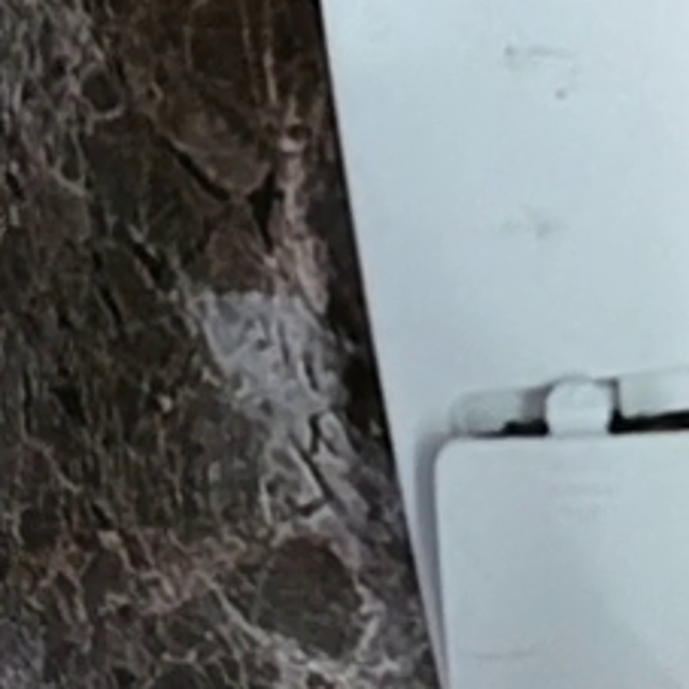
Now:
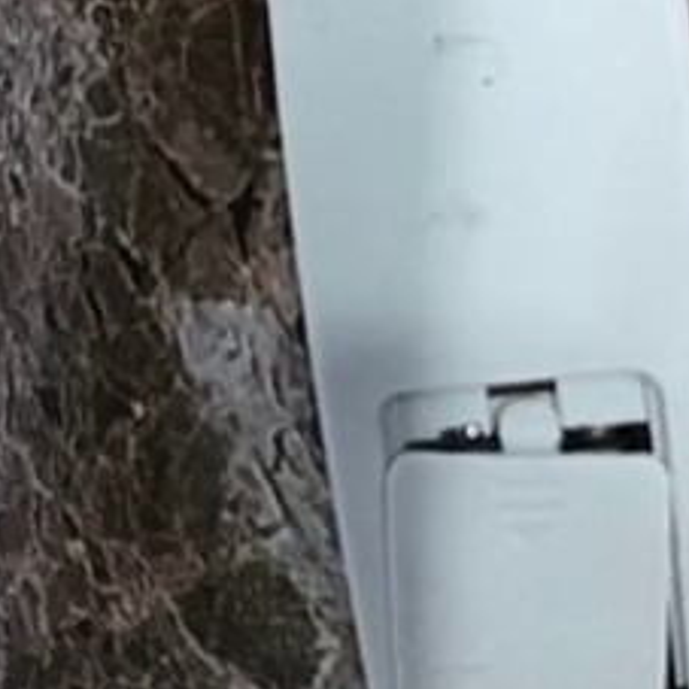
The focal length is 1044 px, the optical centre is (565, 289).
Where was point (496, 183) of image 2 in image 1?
[560, 202]
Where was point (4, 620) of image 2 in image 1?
[39, 612]
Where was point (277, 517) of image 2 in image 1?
[317, 495]
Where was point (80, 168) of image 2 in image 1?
[83, 165]
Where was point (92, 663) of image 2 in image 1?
[134, 645]
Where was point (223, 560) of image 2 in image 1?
[263, 539]
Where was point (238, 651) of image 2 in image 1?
[283, 621]
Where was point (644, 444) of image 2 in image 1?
out of view
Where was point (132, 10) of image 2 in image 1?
out of view
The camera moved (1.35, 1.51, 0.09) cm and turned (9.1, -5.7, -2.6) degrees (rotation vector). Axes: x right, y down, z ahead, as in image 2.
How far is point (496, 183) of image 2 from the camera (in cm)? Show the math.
In image 1: (560, 202)
Lens distortion: small
Corrected for the turn = (560, 202) rotated by (-9.1, 5.7, 2.6) degrees = (665, 370)
Disparity in y = 370 - 183 = 187 px
Pixels from centre = 370 - 289 = 81 px
Depth = (focal length × move down - pixels from centre × move ahead) / disparity = (1044 × 1.51 - 81 × 0.09) / 187 = (1576.44 - 7.29) / 187 = 1569.15 / 187 = 8.4 cm
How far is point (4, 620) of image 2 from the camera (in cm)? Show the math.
In image 1: (39, 612)
Lens distortion: too large to triangulate
Depth by eye ≈ 11.5 cm
